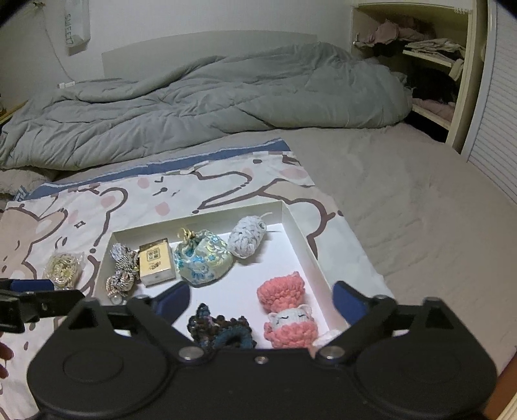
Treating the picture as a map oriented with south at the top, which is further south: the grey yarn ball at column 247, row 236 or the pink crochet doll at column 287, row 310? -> the grey yarn ball
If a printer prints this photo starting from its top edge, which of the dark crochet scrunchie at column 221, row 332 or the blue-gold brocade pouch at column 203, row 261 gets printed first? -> the blue-gold brocade pouch
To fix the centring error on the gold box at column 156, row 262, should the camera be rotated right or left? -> left
